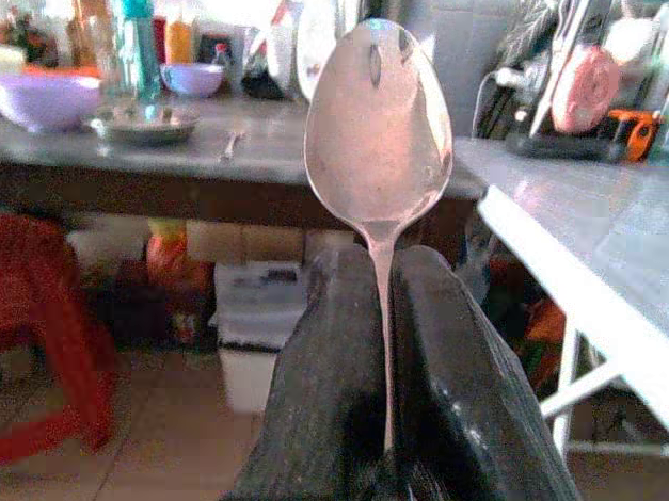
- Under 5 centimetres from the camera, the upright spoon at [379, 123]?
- No
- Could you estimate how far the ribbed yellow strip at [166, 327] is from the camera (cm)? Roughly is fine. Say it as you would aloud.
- No ribbed yellow strip in this image
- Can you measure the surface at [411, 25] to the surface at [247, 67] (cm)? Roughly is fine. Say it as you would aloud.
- Forty-one centimetres
